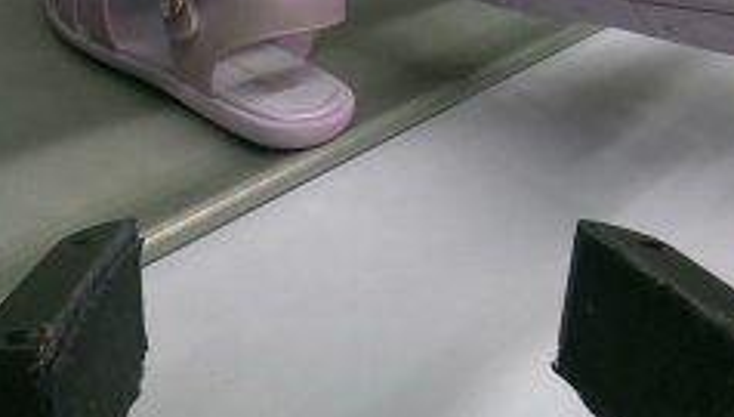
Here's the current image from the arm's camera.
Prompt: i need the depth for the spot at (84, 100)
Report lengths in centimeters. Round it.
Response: It's about 27 centimeters away.

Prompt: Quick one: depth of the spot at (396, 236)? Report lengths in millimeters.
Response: 245 millimeters.

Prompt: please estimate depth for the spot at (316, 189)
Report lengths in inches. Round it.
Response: Maybe 10 inches.

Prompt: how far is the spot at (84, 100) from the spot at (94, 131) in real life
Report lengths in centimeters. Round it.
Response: About 2 centimeters, straight-line.

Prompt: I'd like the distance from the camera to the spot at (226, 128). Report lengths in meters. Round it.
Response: Close to 0.26 meters.

